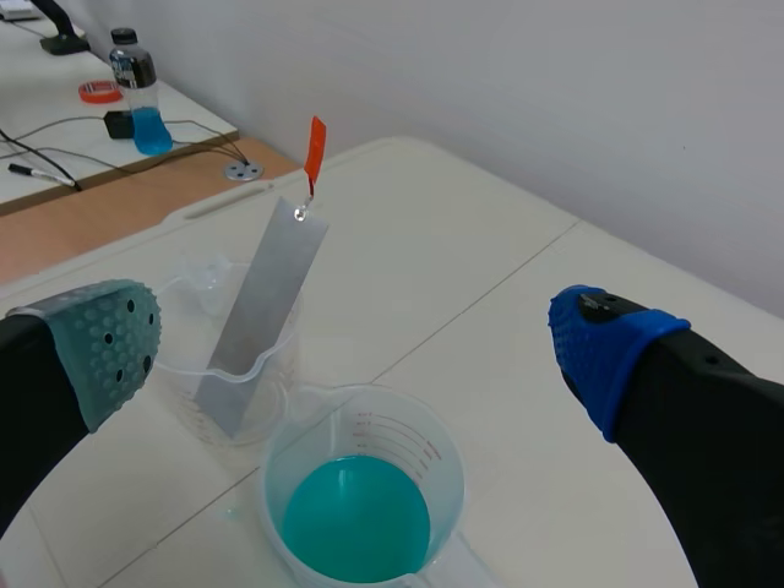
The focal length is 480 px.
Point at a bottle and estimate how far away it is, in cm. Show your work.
Position in the image: (131, 61)
Edge pixels: (125, 95), (155, 85)
Size in pixels = √((155 - 125)² + (95 - 85)²) = 32 px
Actual size ≈ 5.8 cm
Depth = focal length × actual size / size in pixels = 480 × 5.8 / 32 = 87.0 cm
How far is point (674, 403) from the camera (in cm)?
7.6
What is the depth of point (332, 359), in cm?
36.9
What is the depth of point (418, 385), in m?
0.36
